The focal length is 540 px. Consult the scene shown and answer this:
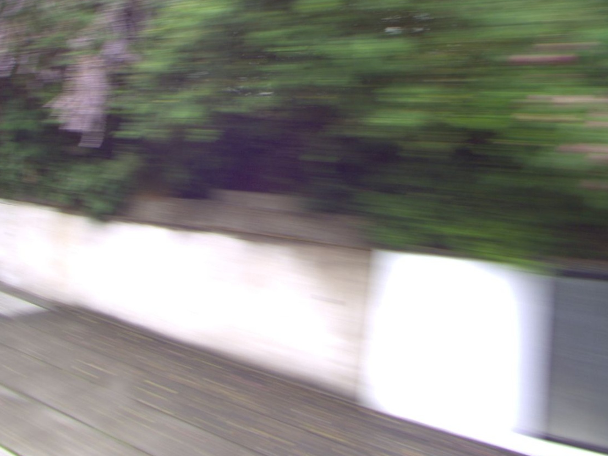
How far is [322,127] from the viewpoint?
479 centimetres

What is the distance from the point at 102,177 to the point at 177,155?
886mm

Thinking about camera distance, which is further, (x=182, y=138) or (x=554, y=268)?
(x=182, y=138)

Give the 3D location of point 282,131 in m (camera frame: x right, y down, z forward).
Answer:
(-0.22, -0.94, 5.50)

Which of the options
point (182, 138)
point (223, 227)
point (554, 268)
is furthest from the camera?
point (223, 227)

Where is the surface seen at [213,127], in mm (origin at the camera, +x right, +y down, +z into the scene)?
(-780, -830, 4598)

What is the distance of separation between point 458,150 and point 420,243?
2.43 ft

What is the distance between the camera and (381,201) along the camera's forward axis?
4502mm

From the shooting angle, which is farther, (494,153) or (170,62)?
(170,62)

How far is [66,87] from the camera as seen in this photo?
5614 mm

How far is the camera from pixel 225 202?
17.4 ft

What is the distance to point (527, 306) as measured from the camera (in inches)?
161

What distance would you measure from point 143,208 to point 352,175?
88.7 inches

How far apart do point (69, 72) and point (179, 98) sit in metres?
2.09

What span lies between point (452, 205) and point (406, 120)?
936 millimetres

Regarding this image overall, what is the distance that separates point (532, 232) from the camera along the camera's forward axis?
409 cm

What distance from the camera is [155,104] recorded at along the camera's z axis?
4.76m

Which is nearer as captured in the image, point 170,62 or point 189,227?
point 170,62

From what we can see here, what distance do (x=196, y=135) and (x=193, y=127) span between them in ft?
0.25

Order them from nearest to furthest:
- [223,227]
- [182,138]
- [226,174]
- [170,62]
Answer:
[170,62]
[182,138]
[223,227]
[226,174]

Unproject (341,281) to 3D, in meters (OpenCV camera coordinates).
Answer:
(0.30, 0.42, 4.57)

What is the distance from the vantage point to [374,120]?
3.89 metres

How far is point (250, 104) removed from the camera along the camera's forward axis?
4226 mm
